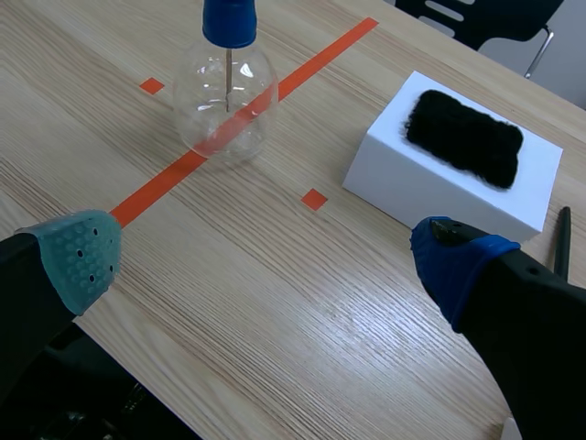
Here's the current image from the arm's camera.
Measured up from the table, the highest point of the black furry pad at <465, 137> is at 0.089 m.
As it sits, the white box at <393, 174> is 0.083 m tall.
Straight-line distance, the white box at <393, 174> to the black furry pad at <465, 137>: 0.067 m.
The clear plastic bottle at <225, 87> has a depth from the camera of 0.280 m.
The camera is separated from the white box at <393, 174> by 0.305 m.
